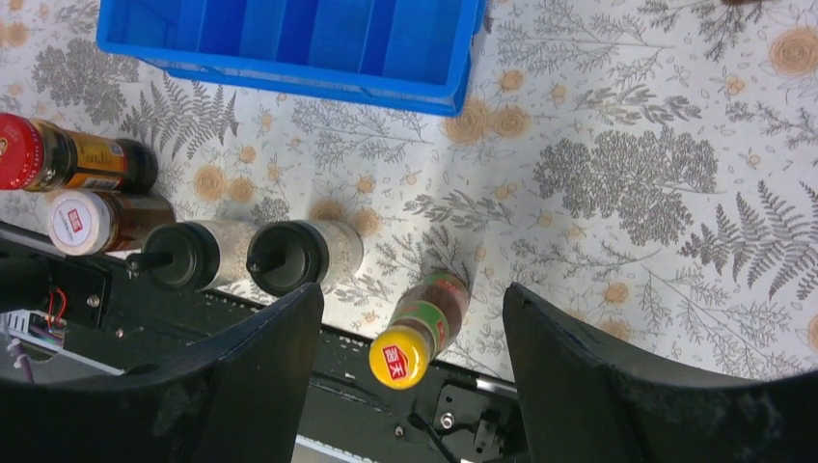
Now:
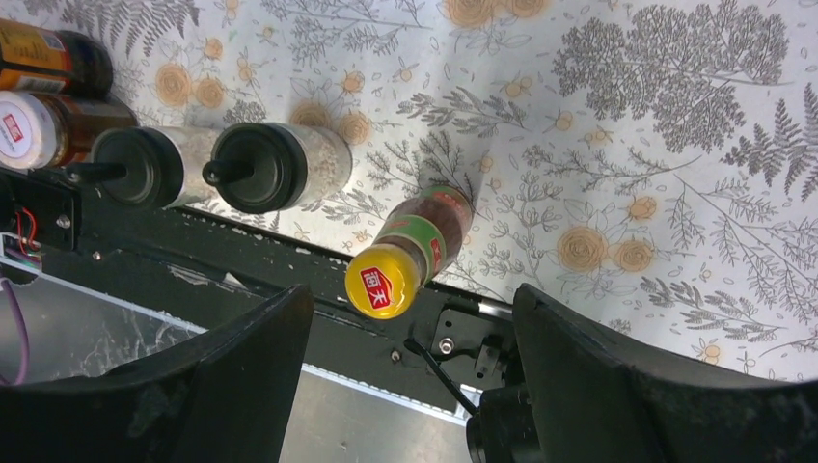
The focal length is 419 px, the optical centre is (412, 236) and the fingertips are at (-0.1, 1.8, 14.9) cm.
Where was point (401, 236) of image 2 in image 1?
[413, 319]
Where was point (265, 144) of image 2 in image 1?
[296, 239]
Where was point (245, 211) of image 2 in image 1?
[270, 294]
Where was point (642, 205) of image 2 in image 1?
[616, 291]
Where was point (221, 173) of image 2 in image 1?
[262, 264]
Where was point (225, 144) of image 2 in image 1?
[261, 238]
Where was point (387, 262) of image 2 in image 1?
[404, 341]
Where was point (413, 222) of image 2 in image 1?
[422, 307]
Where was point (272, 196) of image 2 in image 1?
[299, 282]
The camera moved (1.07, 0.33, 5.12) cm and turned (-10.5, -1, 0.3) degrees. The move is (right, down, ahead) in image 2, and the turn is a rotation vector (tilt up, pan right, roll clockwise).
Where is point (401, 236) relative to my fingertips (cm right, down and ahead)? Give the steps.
Same point in image 1: (413, 319)
Lens distortion: small
Without the rotation = (413, 319) rotated by (10.5, 1, -0.3) degrees = (420, 241)
Shift in x = 420 − 401 = 19 px
Pixels from centre = 420 − 412 = 8 px
Depth = (focal length × move right − pixels from centre × move ahead) / shift = (419 × 1.07 − 8 × 5.12) / 19 = (448.33 − 40.96) / 19 = 407.37 / 19 = 21.4 cm
Right of the camera = (x − centre x) × depth / focal length = (401 − 412) × 21.4 / 419 = -0.6 cm
Down from the camera = (y − centre y) × depth / focal length = (236 − 236) × 21.4 / 419 = 0.0 cm
Offset = (right, down, depth) − fingertips = (-0.6, 0.0, 21.4) − (-0.1, 1.8, 14.9) = (-0.5, -1.8, 6.5) cm
Between the fingers? no
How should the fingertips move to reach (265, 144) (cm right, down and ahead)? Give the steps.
Same point in image 1: (296, 239)
Lens distortion: small
Without the rotation = (296, 239) rotated by (10.5, 1, -0.3) degrees = (302, 162)
Shift in x = 302 − 265 = 37 px
Pixels from centre = 302 − 412 = -110 px
Depth = (focal length × move right − pixels from centre × move ahead) / shift = (419 × 1.07 − (-110) × 5.12) / 37 = (448.33 − (-563.2)) / 37 = 1011.53 / 37 = 27.3 cm
Right of the camera = (x − centre x) × depth / focal length = (265 − 412) × 27.3 / 419 = -9.6 cm
Down from the camera = (y − centre y) × depth / focal length = (144 − 236) × 27.3 / 419 = -6.0 cm
Offset = (right, down, depth) − fingertips = (-9.6, -6.0, 27.3) − (-0.1, 1.8, 14.9) = (-9.5, -7.8, 12.4) cm
Between the fingers? no
